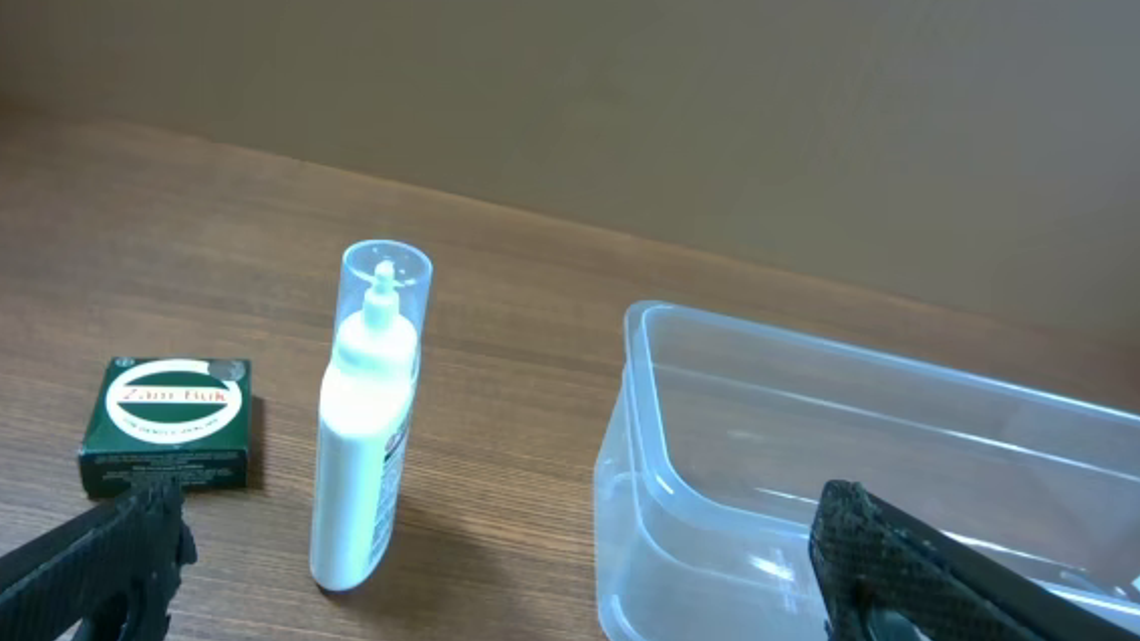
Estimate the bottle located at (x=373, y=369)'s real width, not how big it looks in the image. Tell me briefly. It's about 1.1 inches across.
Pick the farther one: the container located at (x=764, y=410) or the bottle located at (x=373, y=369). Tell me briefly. My answer is the container.
